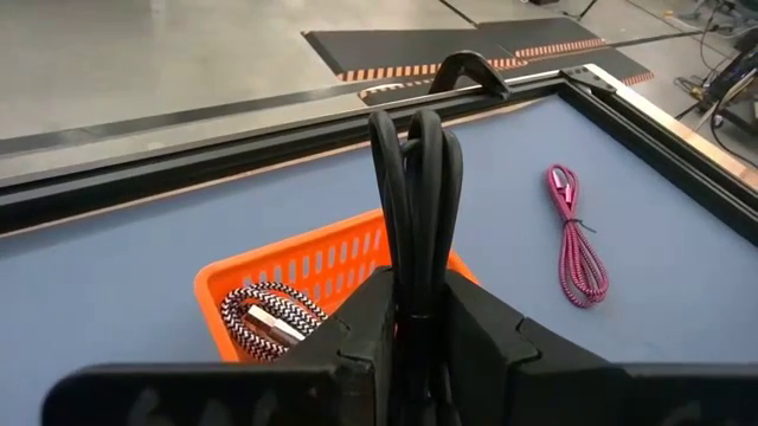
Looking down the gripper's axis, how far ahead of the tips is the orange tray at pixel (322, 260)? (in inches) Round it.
3 inches.
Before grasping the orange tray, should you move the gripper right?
No.
